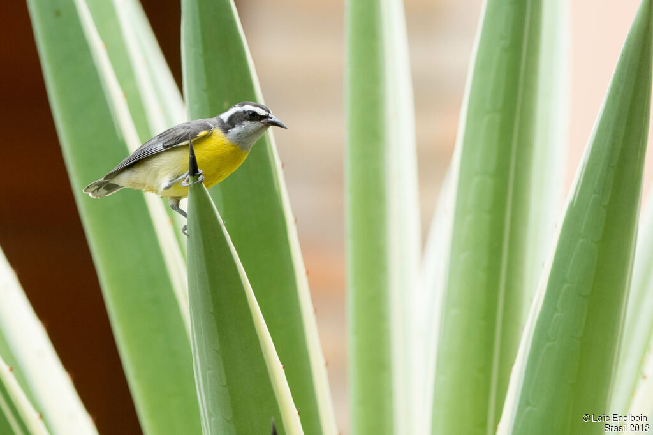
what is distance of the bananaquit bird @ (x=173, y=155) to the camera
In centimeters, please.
~48 cm.
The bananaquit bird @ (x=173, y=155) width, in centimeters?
~4 cm.
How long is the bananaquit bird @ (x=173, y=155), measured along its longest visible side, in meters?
~0.10 m.
